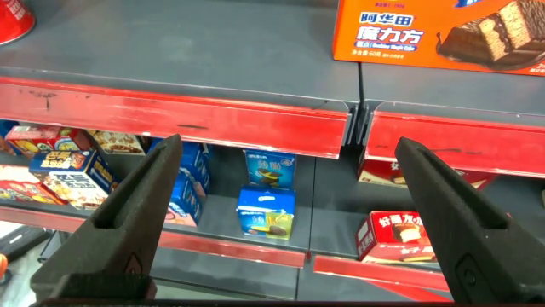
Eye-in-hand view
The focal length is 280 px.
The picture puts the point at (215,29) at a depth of 27.4 cm.
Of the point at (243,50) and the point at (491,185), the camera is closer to the point at (243,50).
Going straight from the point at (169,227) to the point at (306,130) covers 44.4 cm.
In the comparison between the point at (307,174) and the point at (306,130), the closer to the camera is the point at (306,130).
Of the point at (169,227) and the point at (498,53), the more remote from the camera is the point at (169,227).
